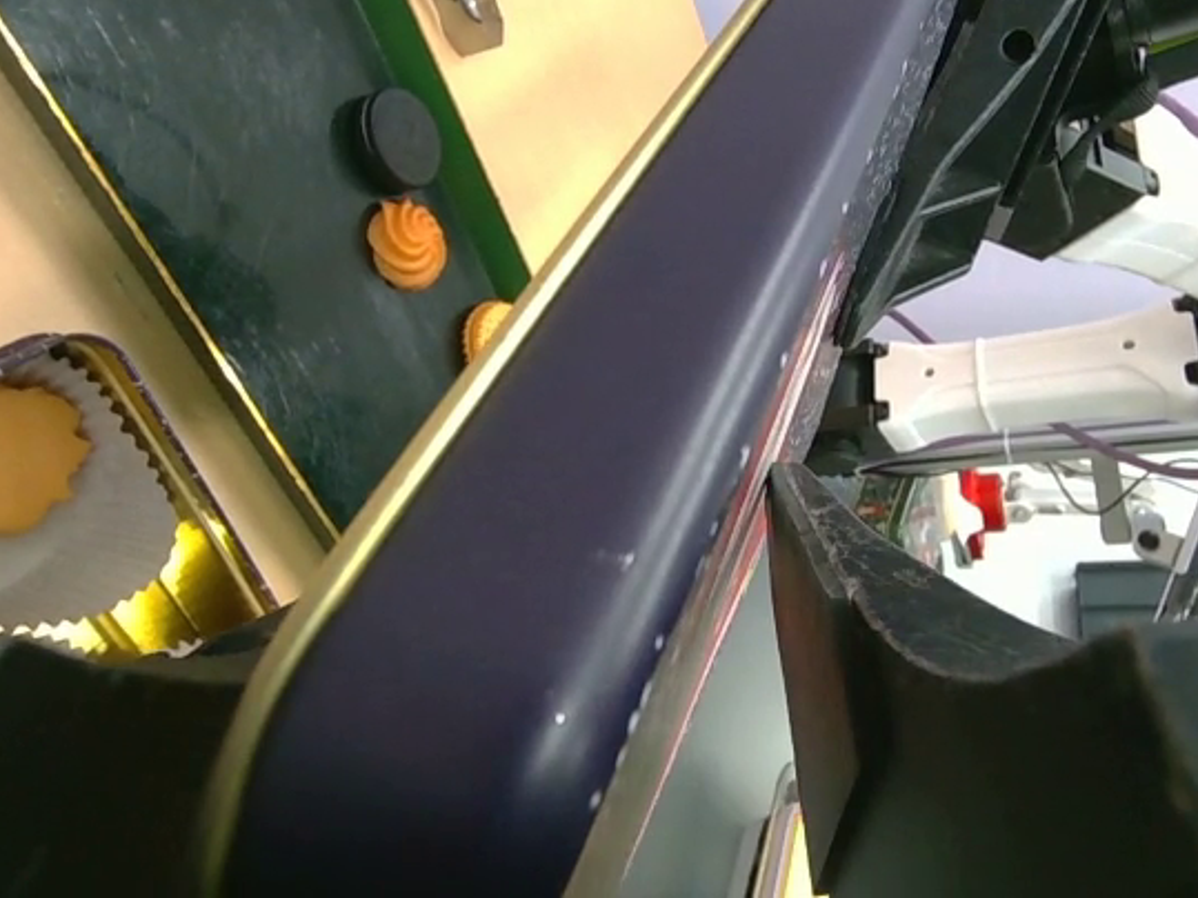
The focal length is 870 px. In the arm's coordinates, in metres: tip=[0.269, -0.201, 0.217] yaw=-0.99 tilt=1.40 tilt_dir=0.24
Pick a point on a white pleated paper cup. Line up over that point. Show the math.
White pleated paper cup: at (101, 543)
Going straight down, the gripper lands at: (54, 538)
Gap right in the picture ≈ 0.010 m
Gap up in the picture ≈ -0.001 m
Picture right, in the arm's axes = (cos(yaw), sin(yaw)) = (cos(-0.99), sin(-0.99)) = (0.549, -0.836)
Picture up, in the arm's axes = (-sin(yaw), cos(yaw)) = (0.836, 0.549)
Move = gap right × picture right + gap up × picture up = 0.010 × (0.549, -0.836) + (-0.001) × (0.836, 0.549) = (0.005, -0.009) m
Goal = tip + move = (0.269, -0.201) + (0.005, -0.009) = (0.274, -0.210) m
Distance to move = √(0.005² + (-0.009)²) = 0.010 m
Lined up to begin with (within 0.02 m)? 0.010 < 0.02, so yes
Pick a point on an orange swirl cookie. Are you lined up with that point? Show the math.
Orange swirl cookie: at (407, 236)
Going straight down, the gripper lands at: (54, 538)
Gap right in the picture ≈ 0.119 m
Gap up in the picture ≈ 0.145 m
Picture right, in the arm's axes = (cos(yaw), sin(yaw)) = (cos(-0.99), sin(-0.99)) = (0.549, -0.836)
Picture up, in the arm's axes = (-sin(yaw), cos(yaw)) = (0.836, 0.549)
Move = gap right × picture right + gap up × picture up = 0.119 × (0.549, -0.836) + 0.145 × (0.836, 0.549) = (0.187, -0.020) m
Goal = tip + move = (0.269, -0.201) + (0.187, -0.020) = (0.456, -0.221) m
Distance to move = √(0.187² + (-0.020)²) = 0.188 m
Lined up (within 0.02 m)? 0.188 ≥ 0.02, so no
